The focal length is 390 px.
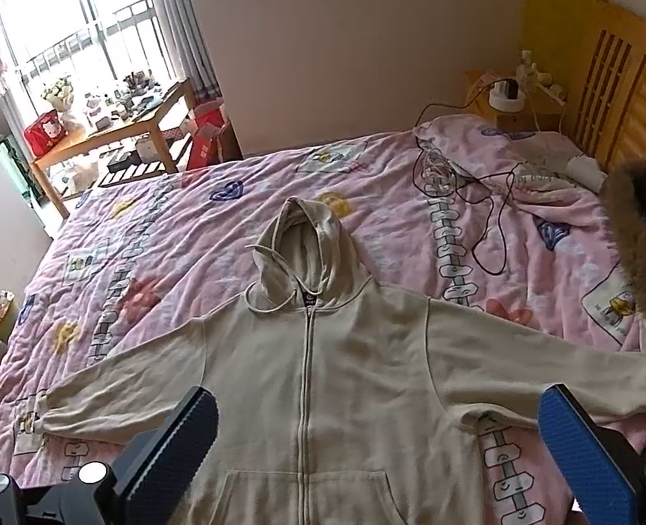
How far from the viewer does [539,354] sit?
672 millimetres

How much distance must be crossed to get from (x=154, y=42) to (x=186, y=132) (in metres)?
0.725

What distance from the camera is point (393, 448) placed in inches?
25.00

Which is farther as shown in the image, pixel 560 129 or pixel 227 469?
pixel 560 129

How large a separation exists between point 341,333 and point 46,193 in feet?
8.197

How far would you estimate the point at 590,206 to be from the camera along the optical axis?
74.9 cm

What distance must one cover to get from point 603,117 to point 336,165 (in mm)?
896

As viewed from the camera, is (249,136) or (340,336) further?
(249,136)

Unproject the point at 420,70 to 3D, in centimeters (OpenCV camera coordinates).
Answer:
(43.9, -93.0, 170.7)

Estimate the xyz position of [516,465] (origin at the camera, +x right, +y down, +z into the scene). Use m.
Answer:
(0.326, 0.354, 0.561)

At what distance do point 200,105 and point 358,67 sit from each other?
1.100m

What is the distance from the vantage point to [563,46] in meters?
1.207

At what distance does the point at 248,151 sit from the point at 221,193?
3.118ft

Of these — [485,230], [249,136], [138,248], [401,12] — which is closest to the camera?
[485,230]

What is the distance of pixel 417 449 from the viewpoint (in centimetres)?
62.3

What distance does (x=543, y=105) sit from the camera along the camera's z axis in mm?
1265

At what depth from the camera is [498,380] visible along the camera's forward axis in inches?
26.46

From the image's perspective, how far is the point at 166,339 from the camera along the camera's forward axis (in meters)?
0.899

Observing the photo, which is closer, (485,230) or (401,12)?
(485,230)

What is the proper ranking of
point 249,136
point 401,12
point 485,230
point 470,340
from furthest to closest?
point 249,136
point 401,12
point 485,230
point 470,340

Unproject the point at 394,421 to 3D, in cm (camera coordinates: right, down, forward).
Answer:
(12.4, 29.0, 67.2)

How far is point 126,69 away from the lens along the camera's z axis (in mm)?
2313

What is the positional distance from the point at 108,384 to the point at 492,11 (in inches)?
80.46
